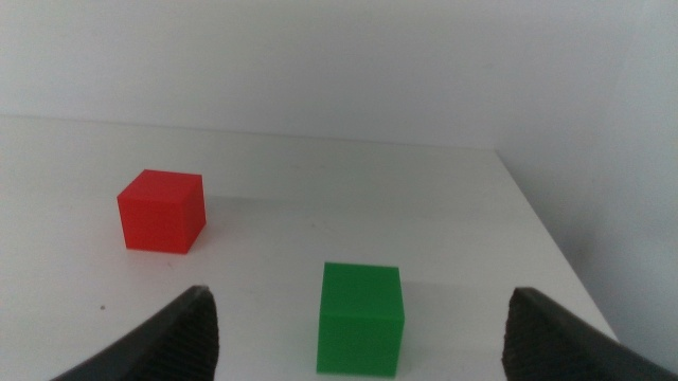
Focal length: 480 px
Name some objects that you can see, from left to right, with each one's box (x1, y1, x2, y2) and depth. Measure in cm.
1. red cube: [118, 169, 206, 254]; 38.1 cm
2. green cube: [317, 262, 405, 377]; 27.7 cm

